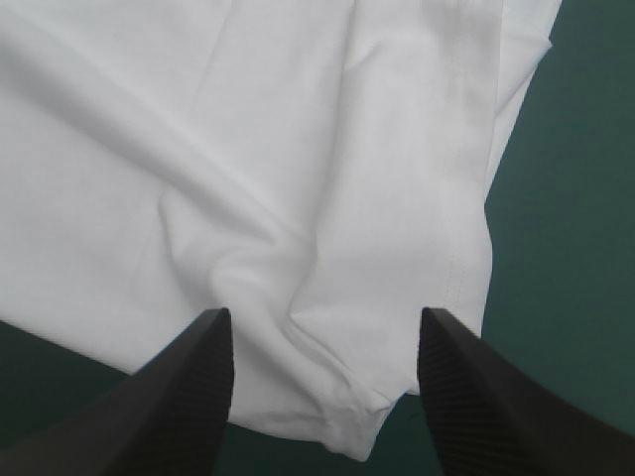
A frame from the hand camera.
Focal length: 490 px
Q1. Work out how far the cover at (417,198) is from the camera's viewpoint. [mm] Roughly is fine. Answer in JSON.
A1. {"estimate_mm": 251}

Q2. Work out how far the T-shirt at (299,178) is from the camera's viewpoint. [mm] Roughly is fine. Answer in JSON.
A2. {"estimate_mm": 260}

Q3. Work out how far the spot at pixel (139,288) is from the camera's viewpoint. [mm] Roughly is fine. Answer in JSON.
A3. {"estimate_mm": 270}

